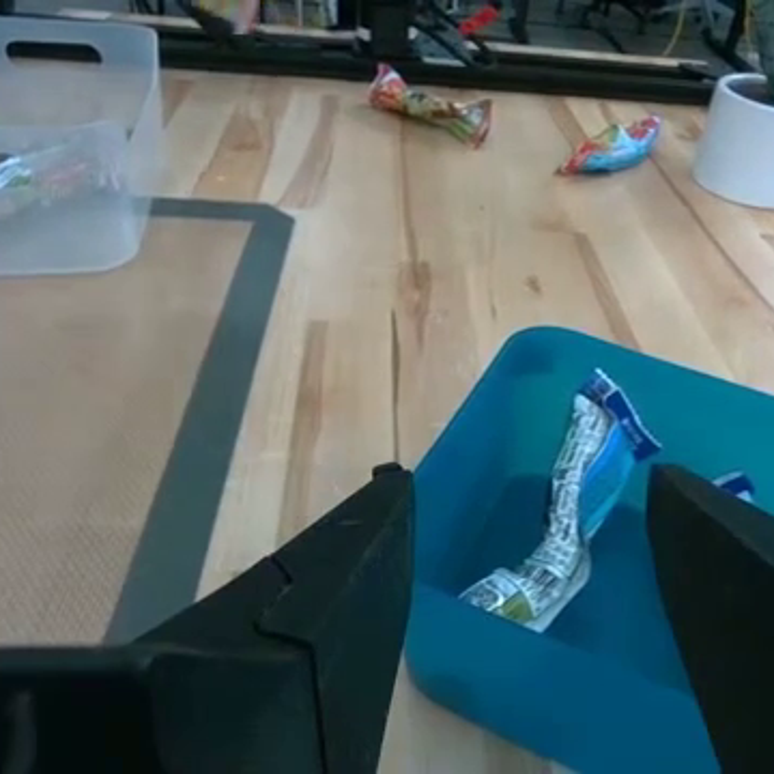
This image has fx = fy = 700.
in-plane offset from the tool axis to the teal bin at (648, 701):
0.029 meters to the right, 0.072 meters down.
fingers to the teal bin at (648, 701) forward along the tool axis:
0.032 meters.
